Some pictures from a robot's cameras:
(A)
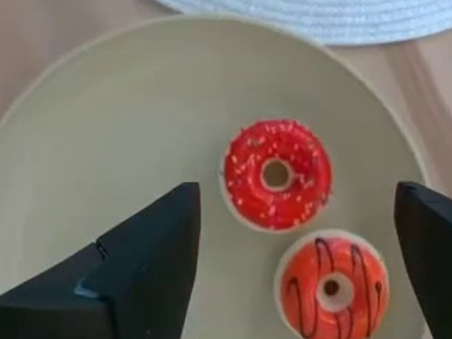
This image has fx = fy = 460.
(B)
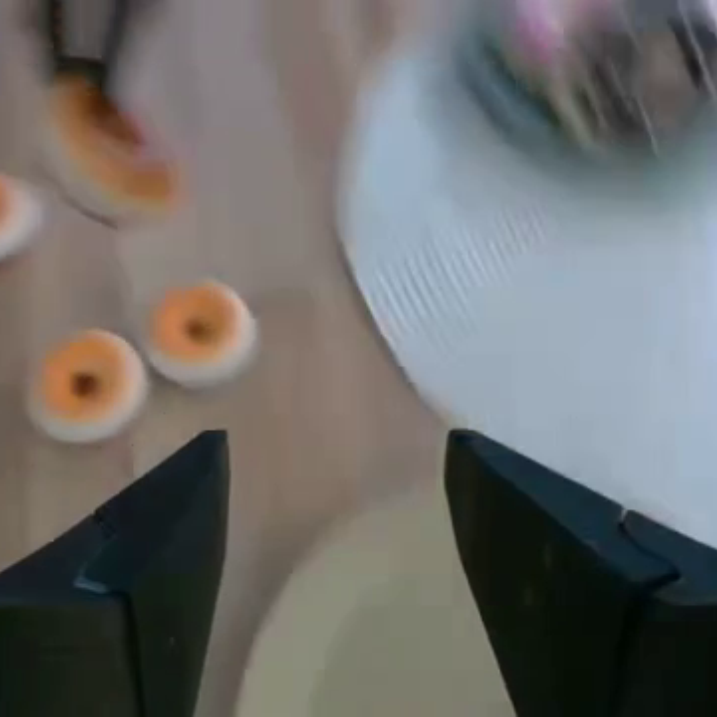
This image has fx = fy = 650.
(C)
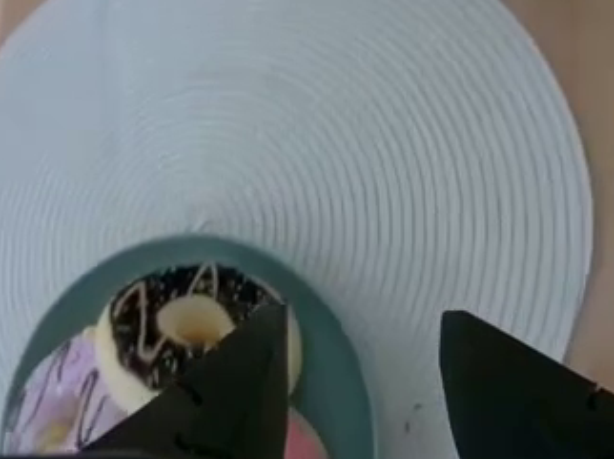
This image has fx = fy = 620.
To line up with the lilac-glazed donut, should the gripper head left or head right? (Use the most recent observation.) left
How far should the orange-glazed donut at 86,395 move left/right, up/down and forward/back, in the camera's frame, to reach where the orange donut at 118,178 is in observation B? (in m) right by 0.040, up by 0.061, back by 0.103
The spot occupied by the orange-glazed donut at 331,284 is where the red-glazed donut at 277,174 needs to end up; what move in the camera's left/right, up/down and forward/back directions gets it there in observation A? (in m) right by 0.022, down by 0.044, back by 0.008
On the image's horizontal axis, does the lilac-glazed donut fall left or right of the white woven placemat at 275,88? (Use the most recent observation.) left
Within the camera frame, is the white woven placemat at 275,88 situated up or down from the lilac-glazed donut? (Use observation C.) up
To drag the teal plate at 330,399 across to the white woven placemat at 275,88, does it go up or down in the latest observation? up
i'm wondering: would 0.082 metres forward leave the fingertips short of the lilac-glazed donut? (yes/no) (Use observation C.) yes
